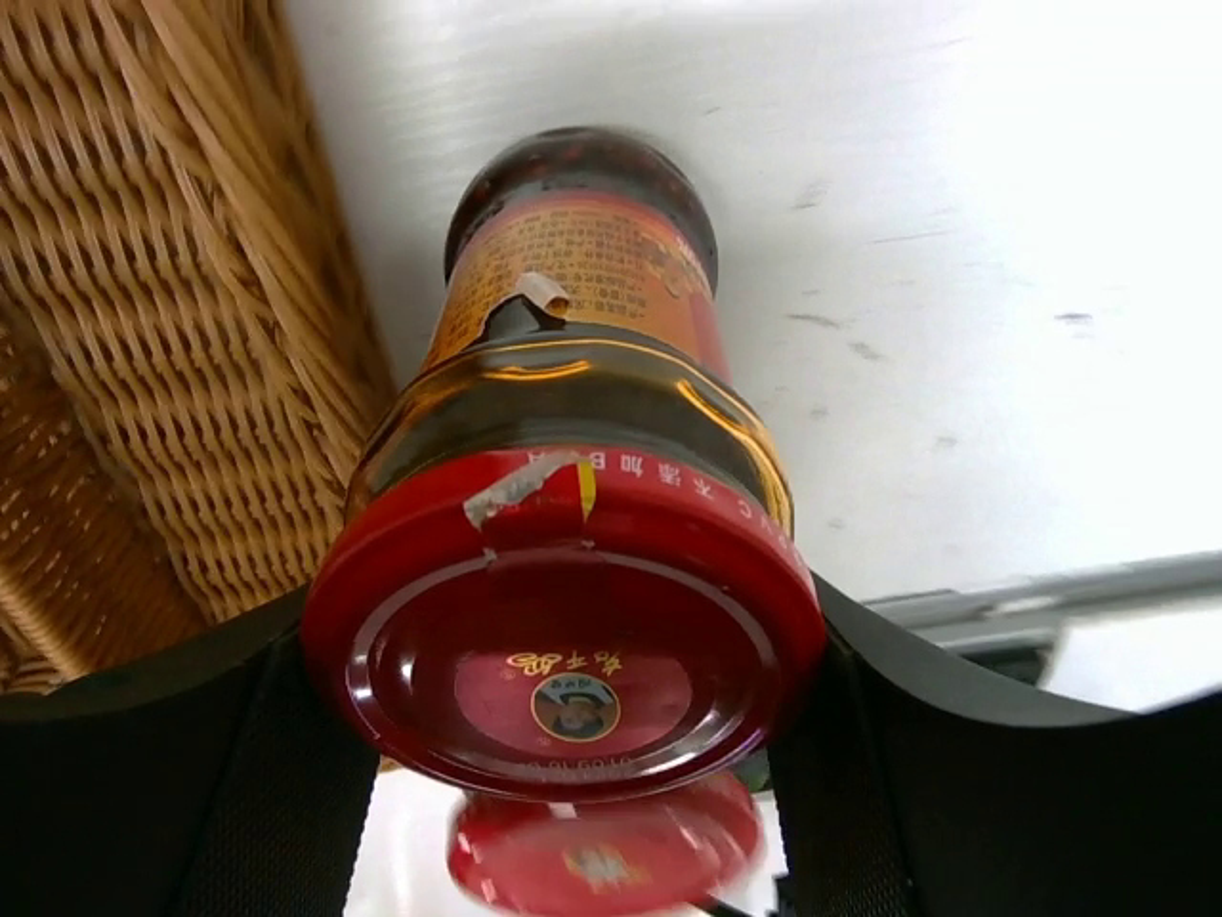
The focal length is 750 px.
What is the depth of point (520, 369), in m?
0.102
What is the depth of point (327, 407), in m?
0.164
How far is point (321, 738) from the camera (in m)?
0.106
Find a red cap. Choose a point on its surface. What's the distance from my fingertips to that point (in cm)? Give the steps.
Where the fingertips would meet: pixel (579, 553), depth ≈ 14.9 cm
Red cap: pixel (569, 625), depth ≈ 8.9 cm
Forward = object depth − fingertip depth = 8.9 − 14.9 = -6.0 cm
Right of the fingertips ≈ 0.1 cm
Down from the fingertips ≈ 0.2 cm
Total distance = √(forward² + right² + down²) = √((-6.0)² + 0.1² + 0.2²) = 6.0 cm
